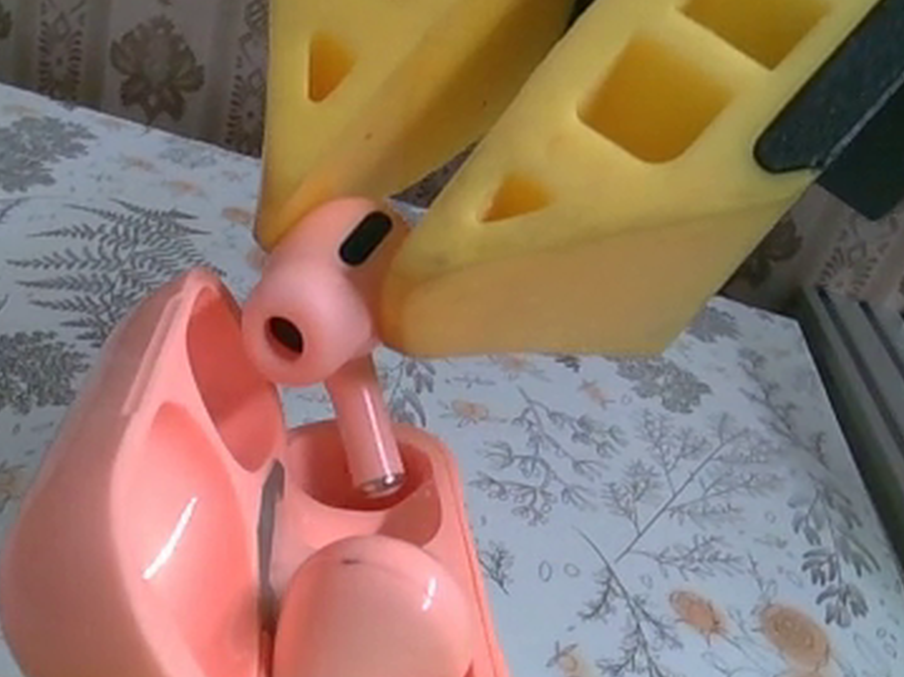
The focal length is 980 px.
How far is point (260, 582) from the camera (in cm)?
8.1
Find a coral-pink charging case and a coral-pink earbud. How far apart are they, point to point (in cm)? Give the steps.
Coral-pink charging case: at (132, 565), depth ≈ 5.9 cm
Coral-pink earbud: at (373, 627), depth ≈ 6.8 cm
Gap in the image plane ≈ 1.6 cm
Depth gap = 6.8 − 5.9 = 0.9 cm
Distance = √(gap in the image plane² + depth gap²) = √(1.6² + 0.9²) = 1.8 cm
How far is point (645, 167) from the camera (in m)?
0.086
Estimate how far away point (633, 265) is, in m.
0.091
